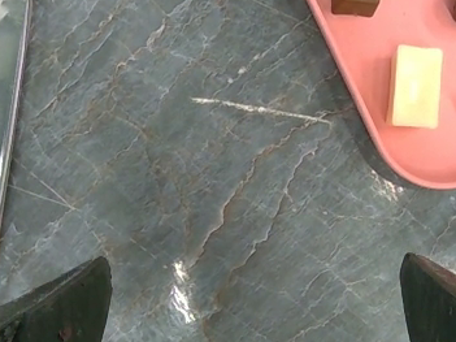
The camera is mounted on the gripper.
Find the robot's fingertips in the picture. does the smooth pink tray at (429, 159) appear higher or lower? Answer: higher
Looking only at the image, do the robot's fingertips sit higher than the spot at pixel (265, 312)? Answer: yes
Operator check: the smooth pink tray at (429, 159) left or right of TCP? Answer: right
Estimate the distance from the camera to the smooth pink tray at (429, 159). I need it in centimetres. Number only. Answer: 24.3
